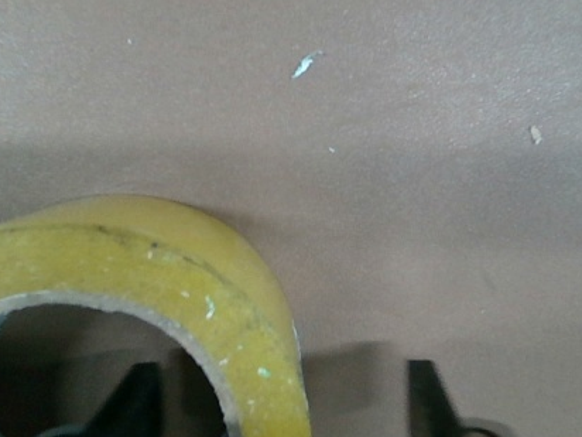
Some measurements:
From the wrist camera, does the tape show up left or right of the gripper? left
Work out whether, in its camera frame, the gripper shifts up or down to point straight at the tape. up
